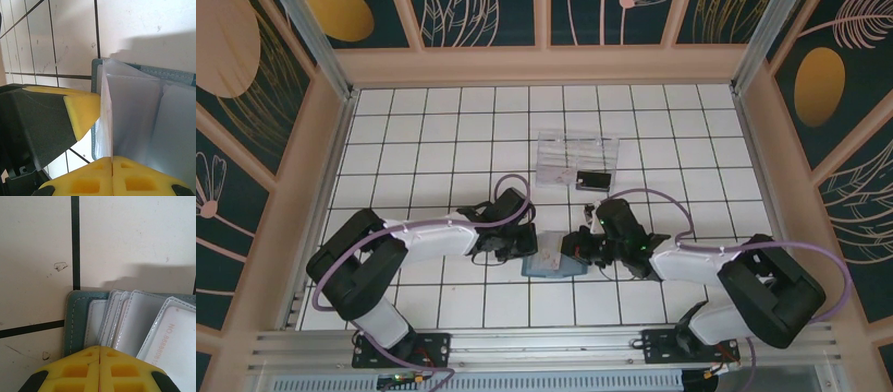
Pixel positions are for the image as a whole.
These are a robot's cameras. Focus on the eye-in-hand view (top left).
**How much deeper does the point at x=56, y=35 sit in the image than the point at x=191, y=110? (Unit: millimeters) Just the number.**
133

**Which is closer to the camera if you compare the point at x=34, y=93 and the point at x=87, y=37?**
point at x=34, y=93

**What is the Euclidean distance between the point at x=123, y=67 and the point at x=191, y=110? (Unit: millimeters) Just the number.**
52

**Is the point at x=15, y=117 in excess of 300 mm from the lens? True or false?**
false

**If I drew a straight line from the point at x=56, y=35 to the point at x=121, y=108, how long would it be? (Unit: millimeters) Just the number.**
160

